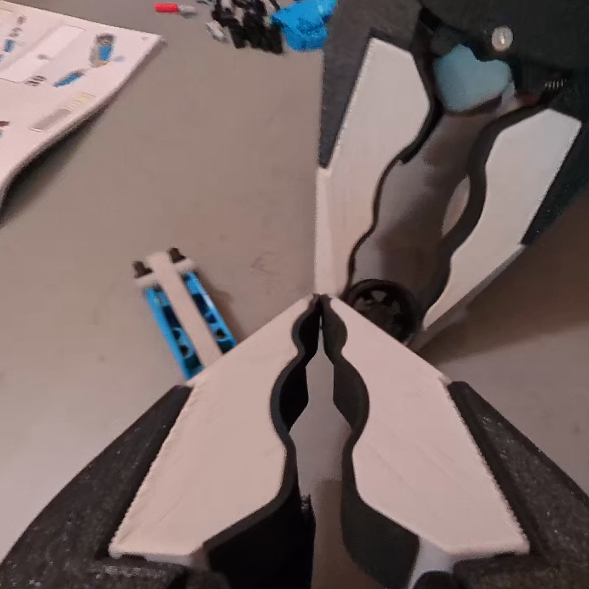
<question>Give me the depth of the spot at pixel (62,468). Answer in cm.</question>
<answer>16 centimeters</answer>
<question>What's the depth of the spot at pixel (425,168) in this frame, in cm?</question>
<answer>26 centimeters</answer>
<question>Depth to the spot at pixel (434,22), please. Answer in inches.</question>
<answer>6 inches</answer>
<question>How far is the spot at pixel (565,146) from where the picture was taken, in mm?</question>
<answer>140 millimeters</answer>
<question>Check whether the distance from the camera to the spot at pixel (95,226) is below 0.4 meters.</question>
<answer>Yep</answer>
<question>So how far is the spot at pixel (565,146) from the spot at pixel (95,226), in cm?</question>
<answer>21 centimeters</answer>
